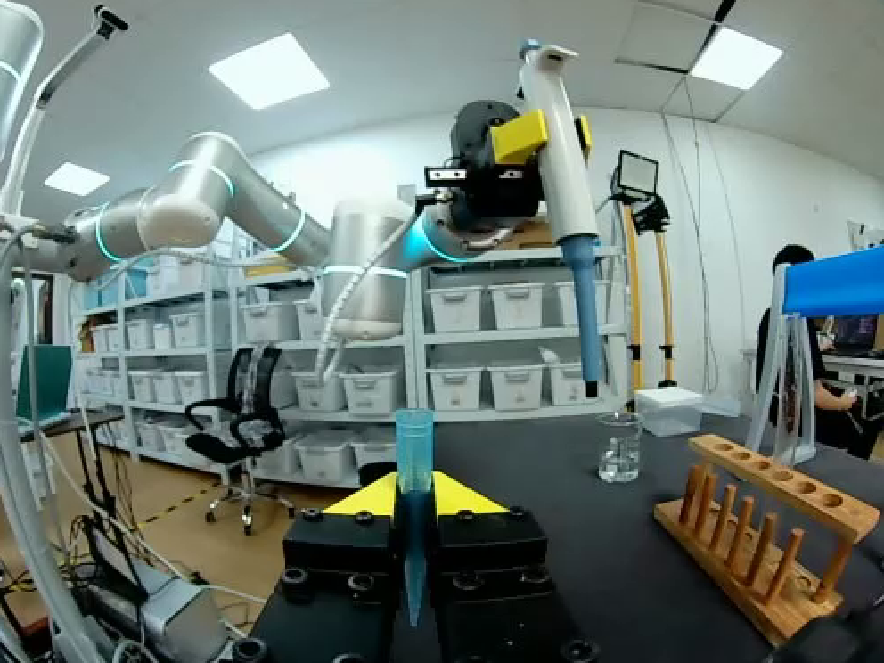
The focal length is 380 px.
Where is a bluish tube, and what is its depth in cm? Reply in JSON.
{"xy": [578, 248], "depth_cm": 18.3}
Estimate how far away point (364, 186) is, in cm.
258.5
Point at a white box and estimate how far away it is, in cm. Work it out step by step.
Pixel: (455, 307)
Endpoints: (431, 311), (479, 308)
Apparent size = sqrt((479 - 431)**2 + (311 - 308)**2) = 48 px
True size ~ 25.3 cm
Distance from the camera = focal length * true size / apparent size = 380 * 25.3 / 48 = 200.3 cm
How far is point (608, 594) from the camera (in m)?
0.212
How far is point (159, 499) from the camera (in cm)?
185.8
